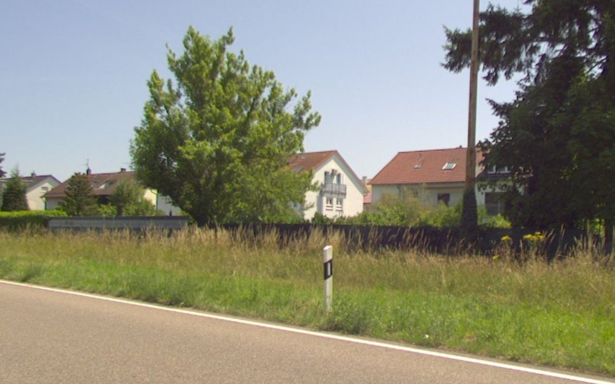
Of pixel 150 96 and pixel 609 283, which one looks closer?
pixel 609 283

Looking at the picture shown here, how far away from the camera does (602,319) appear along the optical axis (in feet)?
27.9

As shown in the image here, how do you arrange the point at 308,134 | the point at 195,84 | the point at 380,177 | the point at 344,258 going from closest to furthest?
the point at 344,258, the point at 195,84, the point at 308,134, the point at 380,177

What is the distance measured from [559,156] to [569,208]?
1.82 metres

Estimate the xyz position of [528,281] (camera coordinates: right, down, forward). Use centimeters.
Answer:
(388, 153, 1085)

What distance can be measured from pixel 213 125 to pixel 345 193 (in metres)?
41.0

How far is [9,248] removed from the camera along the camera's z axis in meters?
11.7

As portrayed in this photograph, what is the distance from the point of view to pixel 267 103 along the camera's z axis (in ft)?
101

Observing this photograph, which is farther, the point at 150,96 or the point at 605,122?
the point at 150,96

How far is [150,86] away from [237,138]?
6407mm

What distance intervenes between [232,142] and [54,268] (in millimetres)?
13163

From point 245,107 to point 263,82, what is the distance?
59.5 inches

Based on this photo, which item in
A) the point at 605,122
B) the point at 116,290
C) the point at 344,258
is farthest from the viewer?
the point at 605,122

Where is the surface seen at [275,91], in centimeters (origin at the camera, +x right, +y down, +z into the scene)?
(-149, -468, 3059)

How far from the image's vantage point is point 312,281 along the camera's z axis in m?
13.2

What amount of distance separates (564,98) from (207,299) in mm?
13529

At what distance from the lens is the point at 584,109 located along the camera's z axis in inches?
696

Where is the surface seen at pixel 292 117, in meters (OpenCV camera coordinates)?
(-0.69, -3.76, 32.66)

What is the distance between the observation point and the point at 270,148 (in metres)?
30.3

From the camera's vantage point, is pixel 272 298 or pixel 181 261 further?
pixel 181 261

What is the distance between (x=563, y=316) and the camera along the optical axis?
8.84 metres

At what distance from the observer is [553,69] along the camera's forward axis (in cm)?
2017

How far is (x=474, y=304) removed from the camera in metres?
10.0
